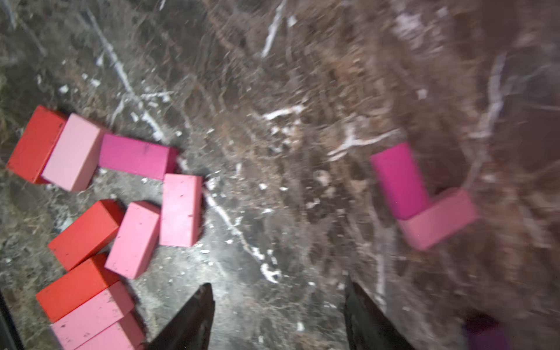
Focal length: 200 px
| fingertips to the pale pink block at <111, 304> along approach axis | 0.048 m. |
| the pale pink block at <111, 304> horizontal side vs hand | Left. |
| the pink building block at <138, 231> distance (gripper tips) | 0.149 m. |
